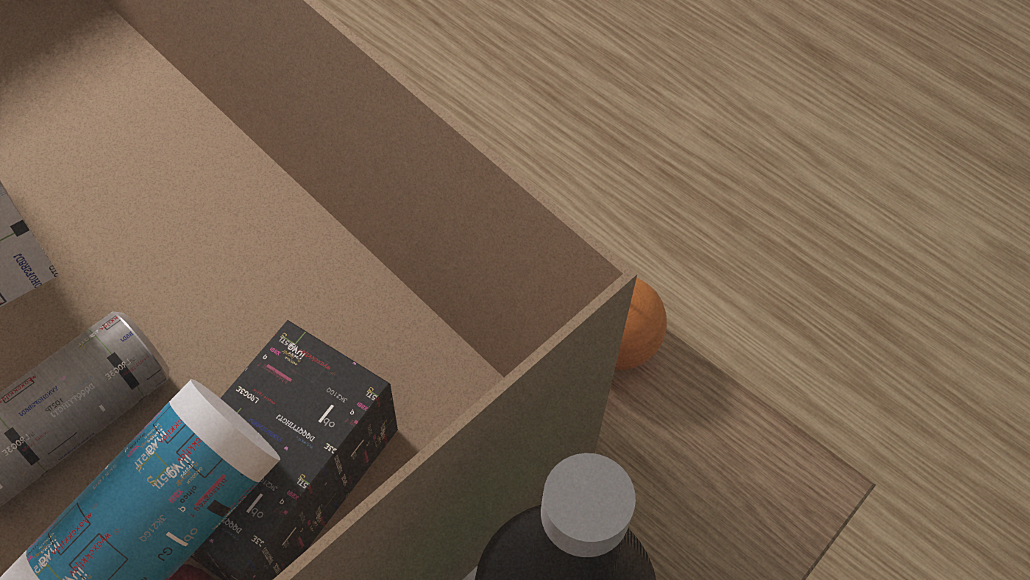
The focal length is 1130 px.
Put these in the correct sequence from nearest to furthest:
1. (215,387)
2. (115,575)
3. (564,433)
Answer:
(115,575)
(564,433)
(215,387)

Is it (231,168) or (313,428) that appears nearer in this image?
(313,428)

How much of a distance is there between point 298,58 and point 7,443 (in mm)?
270

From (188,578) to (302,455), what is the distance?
86 mm

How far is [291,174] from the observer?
78.4cm

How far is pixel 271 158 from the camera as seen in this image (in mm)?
795

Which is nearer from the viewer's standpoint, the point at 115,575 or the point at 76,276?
the point at 115,575

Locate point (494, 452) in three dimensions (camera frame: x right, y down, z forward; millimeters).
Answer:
(-10, 75, 524)

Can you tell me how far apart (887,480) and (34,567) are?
138.9 centimetres

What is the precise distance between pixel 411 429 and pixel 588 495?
342mm

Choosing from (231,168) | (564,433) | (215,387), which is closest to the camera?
(564,433)

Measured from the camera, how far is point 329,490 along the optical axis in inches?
25.16

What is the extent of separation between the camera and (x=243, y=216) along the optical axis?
77.1 centimetres

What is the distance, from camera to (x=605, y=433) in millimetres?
702

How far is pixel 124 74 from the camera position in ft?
2.719

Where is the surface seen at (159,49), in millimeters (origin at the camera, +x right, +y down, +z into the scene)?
(-263, -178, 836)

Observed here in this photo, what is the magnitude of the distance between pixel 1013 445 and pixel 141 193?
4.615 feet

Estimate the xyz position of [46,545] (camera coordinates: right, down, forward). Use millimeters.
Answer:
(-225, 123, 542)

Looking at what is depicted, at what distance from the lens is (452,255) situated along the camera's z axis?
64.8cm

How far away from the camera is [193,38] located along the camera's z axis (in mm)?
756

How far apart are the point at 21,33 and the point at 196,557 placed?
1.459ft

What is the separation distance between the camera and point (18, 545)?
654 millimetres

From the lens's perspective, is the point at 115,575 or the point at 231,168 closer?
the point at 115,575
